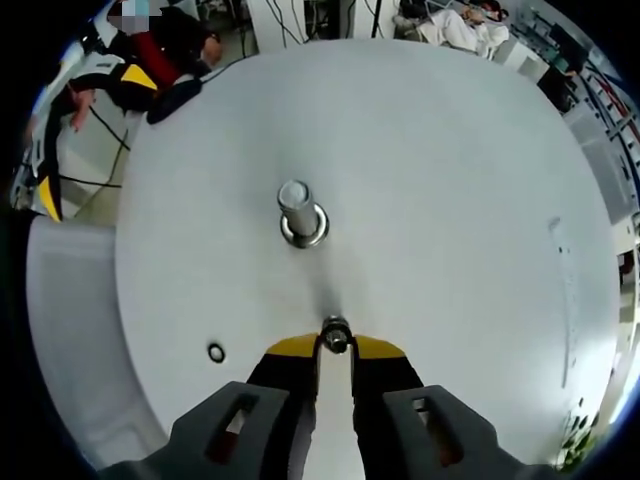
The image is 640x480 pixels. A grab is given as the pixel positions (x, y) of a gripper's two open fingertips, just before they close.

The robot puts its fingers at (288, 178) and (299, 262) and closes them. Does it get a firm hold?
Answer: Yes

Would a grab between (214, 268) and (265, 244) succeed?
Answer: No

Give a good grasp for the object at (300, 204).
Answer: [[272, 228], [330, 205]]

